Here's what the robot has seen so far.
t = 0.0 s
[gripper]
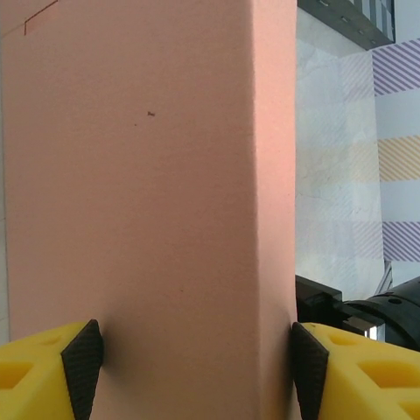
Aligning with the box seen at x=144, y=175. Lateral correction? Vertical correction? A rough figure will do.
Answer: Jog 0 inches to the left and 2 inches up.
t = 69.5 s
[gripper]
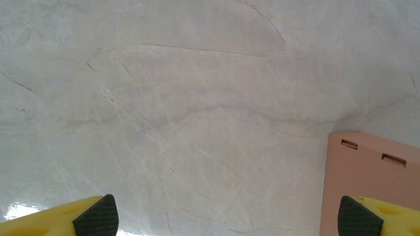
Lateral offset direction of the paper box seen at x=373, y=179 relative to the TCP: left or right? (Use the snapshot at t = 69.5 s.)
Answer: That's right.
